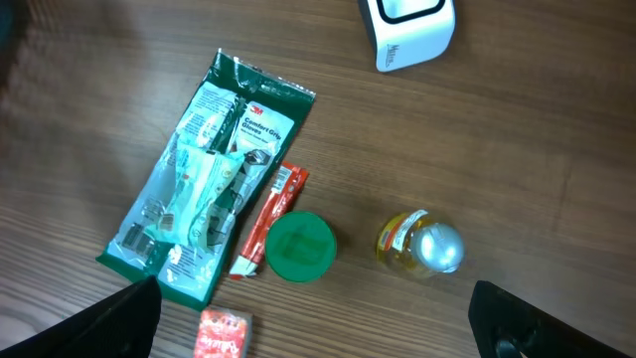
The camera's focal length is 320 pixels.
### If this shot were printed on clear film and looked at from the front, would the green lid seen at (x=301, y=239) appear on the left or right of the yellow bottle seen at (x=420, y=244)?
left

### If the frame were rotated by one half-turn, where would the green lid seen at (x=301, y=239) sit relative to the yellow bottle seen at (x=420, y=244), left or right?
right

